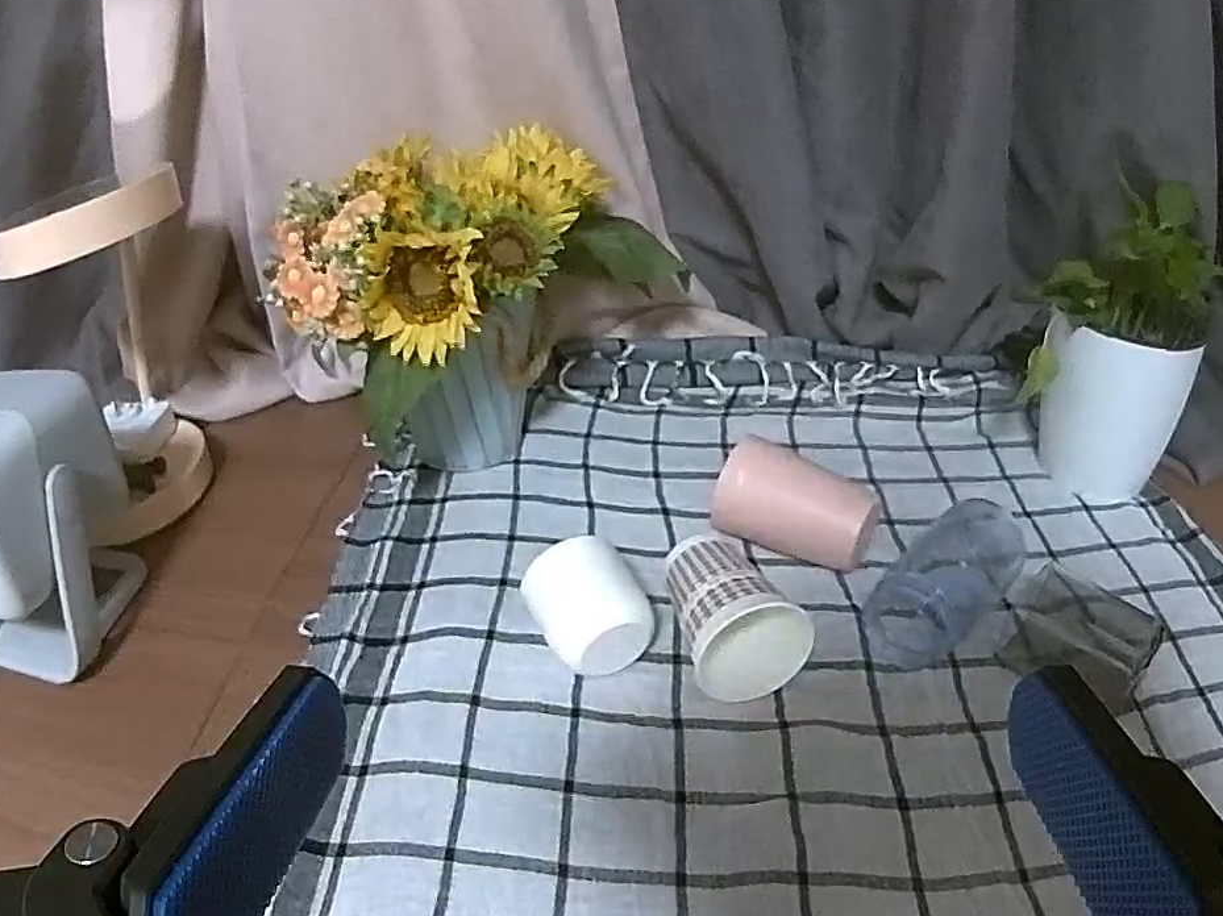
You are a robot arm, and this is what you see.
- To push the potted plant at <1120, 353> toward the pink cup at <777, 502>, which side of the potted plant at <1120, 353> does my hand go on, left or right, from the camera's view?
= right
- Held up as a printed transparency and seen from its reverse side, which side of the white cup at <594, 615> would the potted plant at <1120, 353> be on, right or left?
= left
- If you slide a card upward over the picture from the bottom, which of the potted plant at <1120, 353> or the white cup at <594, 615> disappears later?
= the potted plant
